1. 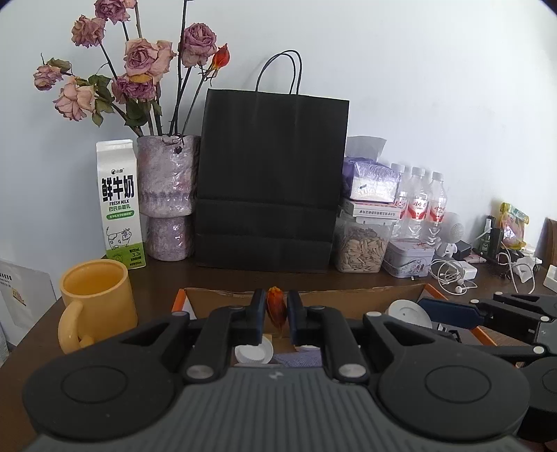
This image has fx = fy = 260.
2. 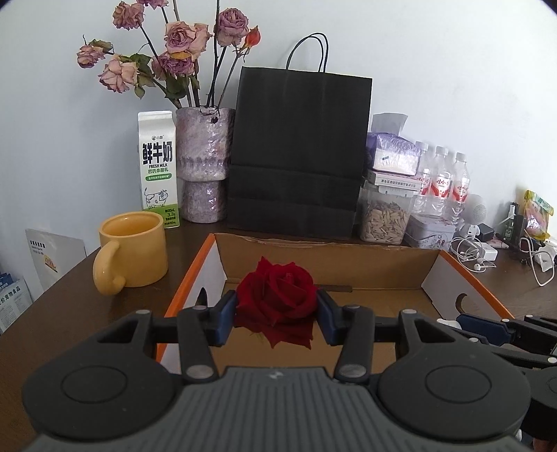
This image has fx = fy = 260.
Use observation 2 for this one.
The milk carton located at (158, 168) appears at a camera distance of 43.9 cm.
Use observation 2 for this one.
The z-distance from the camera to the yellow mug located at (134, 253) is 28.4 cm.
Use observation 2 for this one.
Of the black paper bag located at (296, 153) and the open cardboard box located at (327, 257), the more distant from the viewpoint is the black paper bag.
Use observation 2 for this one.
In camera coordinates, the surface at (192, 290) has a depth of 21.6 cm.
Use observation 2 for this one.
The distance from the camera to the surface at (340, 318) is 10.2 cm.
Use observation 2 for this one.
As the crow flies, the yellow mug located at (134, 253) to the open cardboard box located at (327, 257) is 24.4 cm.
